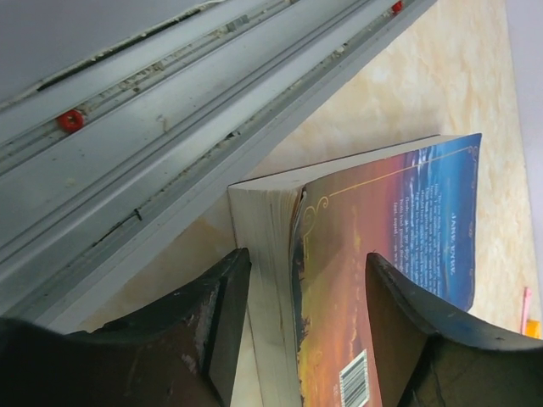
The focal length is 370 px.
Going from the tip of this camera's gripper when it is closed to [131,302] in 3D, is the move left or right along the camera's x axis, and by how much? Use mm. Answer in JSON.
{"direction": "left", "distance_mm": 62}

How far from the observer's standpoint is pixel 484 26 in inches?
13.43

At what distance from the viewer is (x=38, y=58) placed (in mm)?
134

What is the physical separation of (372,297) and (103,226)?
10.1 centimetres

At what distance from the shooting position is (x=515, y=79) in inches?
16.82

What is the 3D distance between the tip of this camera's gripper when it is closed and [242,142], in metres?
0.062

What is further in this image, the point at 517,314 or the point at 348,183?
the point at 517,314

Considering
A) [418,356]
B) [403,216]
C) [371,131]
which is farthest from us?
[371,131]

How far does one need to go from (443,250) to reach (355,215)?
0.102 meters

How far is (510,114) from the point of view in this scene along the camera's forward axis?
0.421m

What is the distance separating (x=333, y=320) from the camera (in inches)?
6.13

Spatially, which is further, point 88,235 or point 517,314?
point 517,314

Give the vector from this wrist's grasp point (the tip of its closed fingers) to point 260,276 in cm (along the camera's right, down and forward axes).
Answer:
(-1.8, 1.0, 0.2)

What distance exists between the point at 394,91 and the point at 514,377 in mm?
224

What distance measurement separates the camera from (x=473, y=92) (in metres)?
0.332

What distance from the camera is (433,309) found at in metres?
0.078

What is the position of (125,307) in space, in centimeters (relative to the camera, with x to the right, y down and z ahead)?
(-5.0, 3.6, 13.1)

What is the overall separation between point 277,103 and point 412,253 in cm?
11.2

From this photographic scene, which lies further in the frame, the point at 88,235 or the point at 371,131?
the point at 371,131

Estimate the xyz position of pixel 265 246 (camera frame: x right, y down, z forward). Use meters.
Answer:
(-0.002, 0.017, 0.145)

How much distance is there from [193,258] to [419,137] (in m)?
0.197

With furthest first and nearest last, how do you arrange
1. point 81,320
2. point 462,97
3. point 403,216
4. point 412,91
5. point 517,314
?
point 517,314 > point 462,97 > point 412,91 > point 403,216 > point 81,320

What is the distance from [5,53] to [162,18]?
0.060 m

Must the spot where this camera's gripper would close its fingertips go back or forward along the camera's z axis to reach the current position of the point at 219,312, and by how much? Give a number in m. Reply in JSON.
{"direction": "back", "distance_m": 0.055}

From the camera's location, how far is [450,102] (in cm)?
29.9

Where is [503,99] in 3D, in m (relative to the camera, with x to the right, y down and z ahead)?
(0.269, -0.121, 0.399)

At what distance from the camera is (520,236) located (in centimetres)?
49.6
